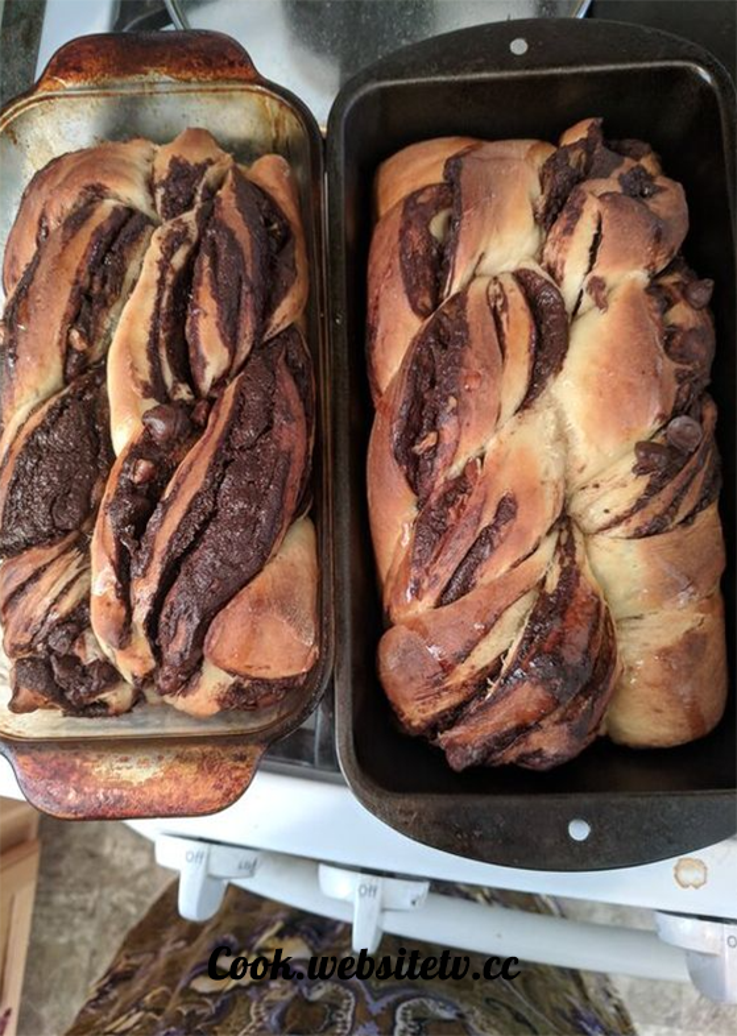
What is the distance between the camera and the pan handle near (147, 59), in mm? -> 495 millimetres
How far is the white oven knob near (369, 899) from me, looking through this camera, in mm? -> 517 millimetres
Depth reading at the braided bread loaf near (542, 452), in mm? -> 449 millimetres
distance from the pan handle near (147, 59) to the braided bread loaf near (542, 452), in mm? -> 219 millimetres
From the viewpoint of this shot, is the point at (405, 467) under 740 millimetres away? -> Yep
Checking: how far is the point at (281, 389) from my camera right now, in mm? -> 459 millimetres
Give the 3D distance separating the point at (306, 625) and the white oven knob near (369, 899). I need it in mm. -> 135 millimetres
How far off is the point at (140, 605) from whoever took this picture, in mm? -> 444 millimetres
